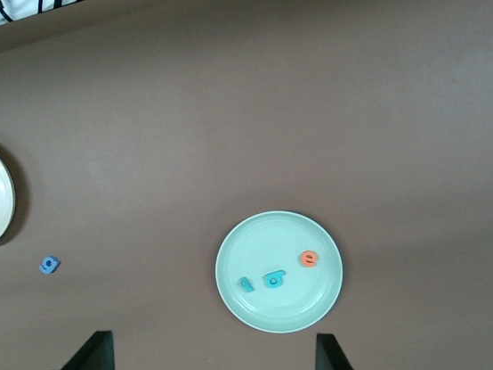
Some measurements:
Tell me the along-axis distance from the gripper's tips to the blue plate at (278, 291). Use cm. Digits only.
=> 38.9
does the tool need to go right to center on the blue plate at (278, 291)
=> yes
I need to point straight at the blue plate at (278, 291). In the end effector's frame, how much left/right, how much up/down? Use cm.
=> right 7.7; down 11.1
